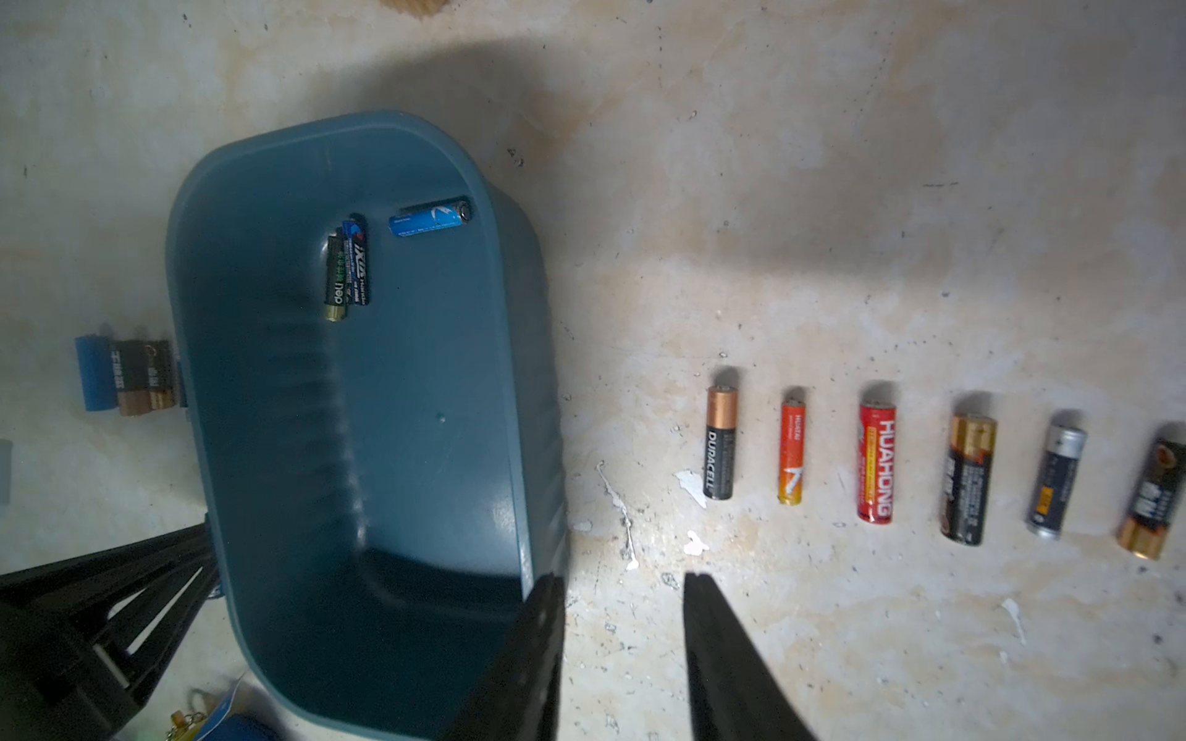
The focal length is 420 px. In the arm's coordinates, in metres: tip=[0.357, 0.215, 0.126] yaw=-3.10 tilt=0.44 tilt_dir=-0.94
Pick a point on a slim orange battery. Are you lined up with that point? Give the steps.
Slim orange battery: pixel (792, 407)
Going straight down, the gripper lands at: (674, 451)
Error right in the image ≈ 0.051 m
Error up in the image ≈ 0.026 m
Image right, in the arm's axes = (cos(yaw), sin(yaw)) = (cos(-3.10), sin(-3.10)) = (-0.999, -0.042)
Image up, in the arm's axes = (-sin(yaw), cos(yaw)) = (0.042, -0.999)
Move = error right × image right + error up × image up = 0.051 × (-0.999, -0.042) + 0.026 × (0.042, -0.999) = (-0.050, -0.028) m
Goal = tip + move = (0.357, 0.215) + (-0.050, -0.028) = (0.307, 0.187) m
Distance to move = √((-0.050)² + (-0.028)²) = 0.057 m
Lined up (within 0.02 m)? 0.057 ≥ 0.02, so no
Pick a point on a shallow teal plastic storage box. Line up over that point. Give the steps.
Shallow teal plastic storage box: pixel (377, 428)
Going straight down, the gripper lands at: (674, 451)
Error right in the image ≈ -0.172 m
Error up in the image ≈ 0.000 m
Image right, in the arm's axes = (cos(yaw), sin(yaw)) = (cos(-3.10), sin(-3.10)) = (-0.999, -0.042)
Image up, in the arm's axes = (-sin(yaw), cos(yaw)) = (0.042, -0.999)
Move = error right × image right + error up × image up = -0.172 × (-0.999, -0.042) + 0.000 × (0.042, -0.999) = (0.172, 0.007) m
Goal = tip + move = (0.357, 0.215) + (0.172, 0.007) = (0.529, 0.222) m
Distance to move = √(0.172² + 0.007²) = 0.172 m
Lined up before the move (within 0.02 m)? 0.172 ≥ 0.02, so no
